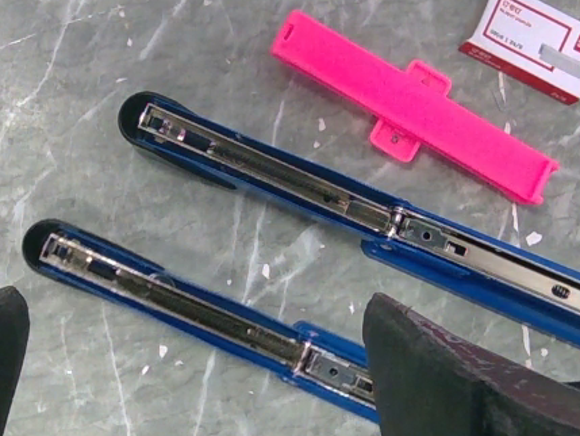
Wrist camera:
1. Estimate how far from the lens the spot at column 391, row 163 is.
12.6in
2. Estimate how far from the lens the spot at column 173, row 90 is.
12.0in
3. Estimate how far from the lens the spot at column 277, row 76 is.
12.3in
